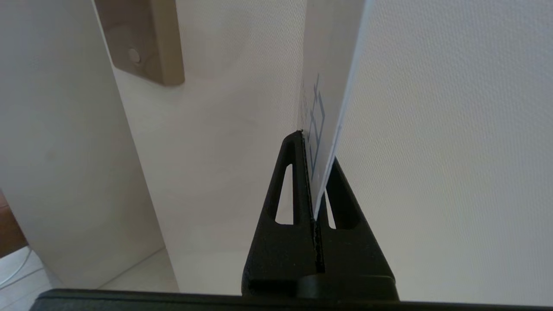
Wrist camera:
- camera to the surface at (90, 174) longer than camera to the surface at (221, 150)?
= Yes
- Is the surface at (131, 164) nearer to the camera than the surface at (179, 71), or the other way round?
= surface at (179, 71)
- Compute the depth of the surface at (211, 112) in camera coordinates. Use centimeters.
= 26.2
